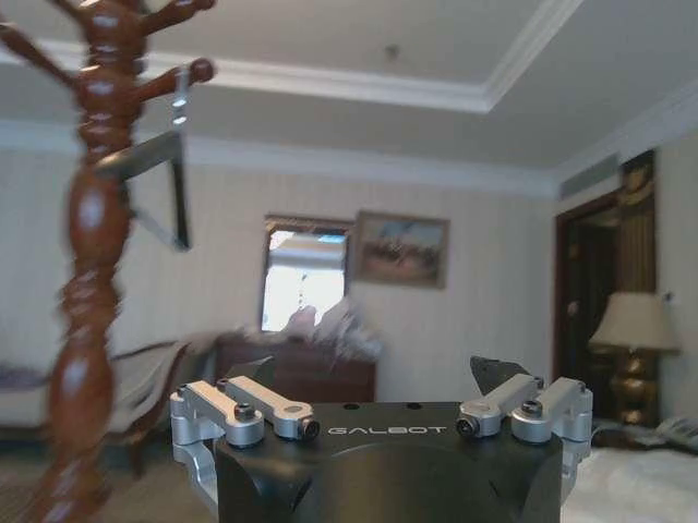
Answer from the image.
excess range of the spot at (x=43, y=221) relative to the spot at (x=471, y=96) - 0.68 m
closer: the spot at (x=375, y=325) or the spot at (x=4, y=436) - The spot at (x=4, y=436)
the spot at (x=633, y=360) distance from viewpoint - 2.39 m
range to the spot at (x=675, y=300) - 2.44 m
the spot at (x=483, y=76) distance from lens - 2.67 m
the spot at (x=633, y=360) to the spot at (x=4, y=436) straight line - 3.79 m
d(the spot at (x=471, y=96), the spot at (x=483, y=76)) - 0.17 m
